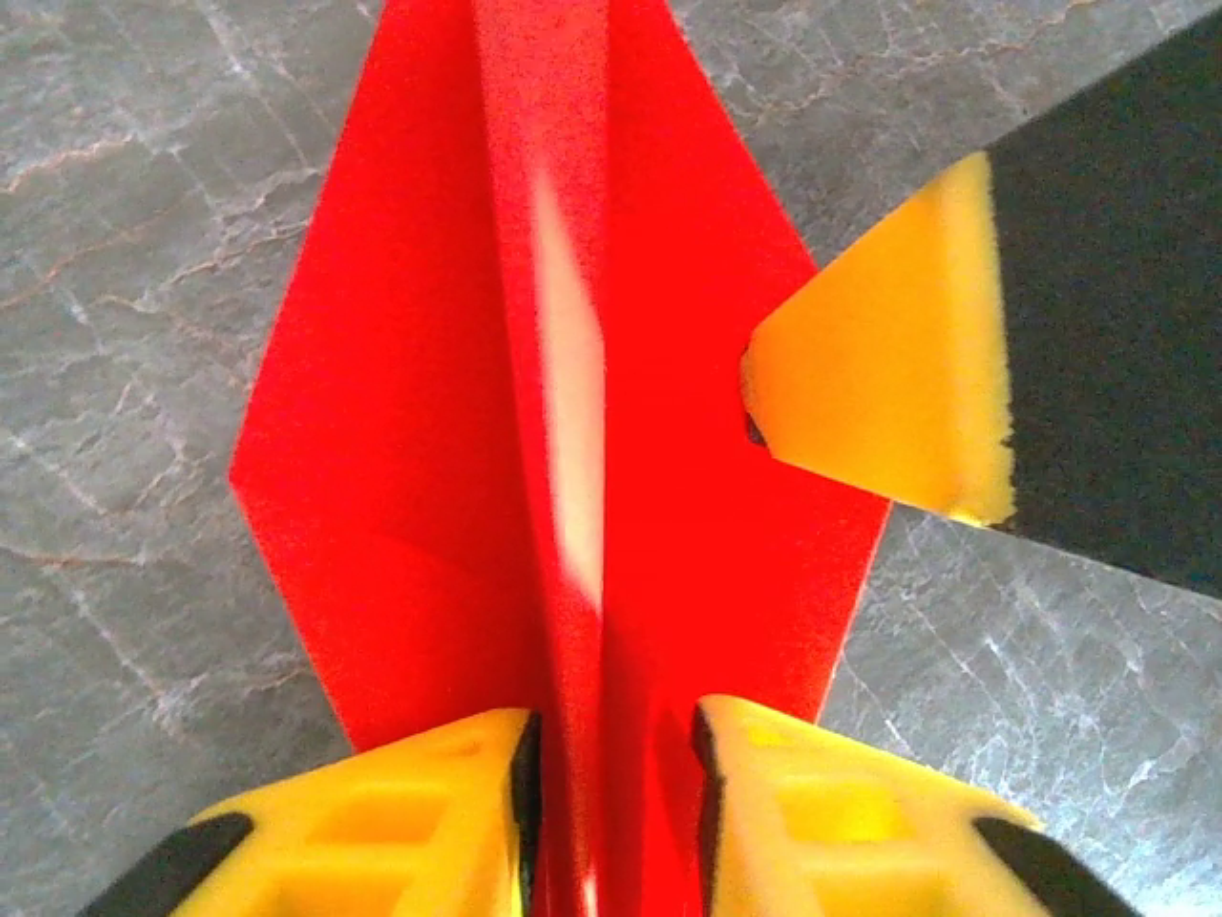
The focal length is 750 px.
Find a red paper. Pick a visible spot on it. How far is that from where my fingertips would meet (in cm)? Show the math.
Where the fingertips would meet: at (611, 738), depth ≈ 9.4 cm
Red paper: at (548, 253), depth ≈ 10.8 cm
Forward = object depth - fingertip depth = 10.8 - 9.4 = 1.4 cm
Right of the fingertips ≈ -0.9 cm
Down from the fingertips ≈ -6.5 cm
Straight-line distance = sqrt(forward^2 + right^2 + down^2) = sqrt(1.4^2 + (-0.9)^2 + (-6.5)^2) = 6.7 cm
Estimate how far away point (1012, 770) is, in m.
0.141
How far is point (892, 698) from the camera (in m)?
0.134
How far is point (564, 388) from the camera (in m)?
0.108
